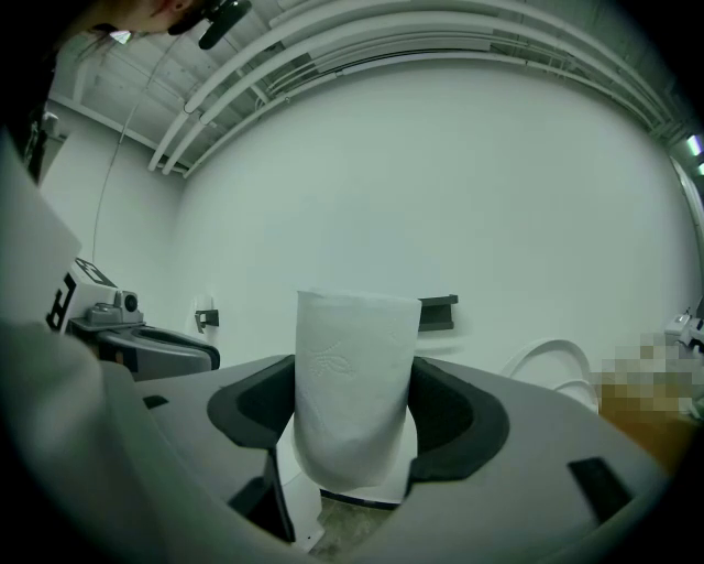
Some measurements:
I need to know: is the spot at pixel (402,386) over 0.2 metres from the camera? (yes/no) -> no
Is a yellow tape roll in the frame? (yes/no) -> no
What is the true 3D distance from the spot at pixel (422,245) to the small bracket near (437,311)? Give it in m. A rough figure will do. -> 0.22 metres
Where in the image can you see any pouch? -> I can't spot any pouch.
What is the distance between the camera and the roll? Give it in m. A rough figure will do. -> 0.06 metres
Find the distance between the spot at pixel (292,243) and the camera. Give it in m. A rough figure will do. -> 0.68 metres
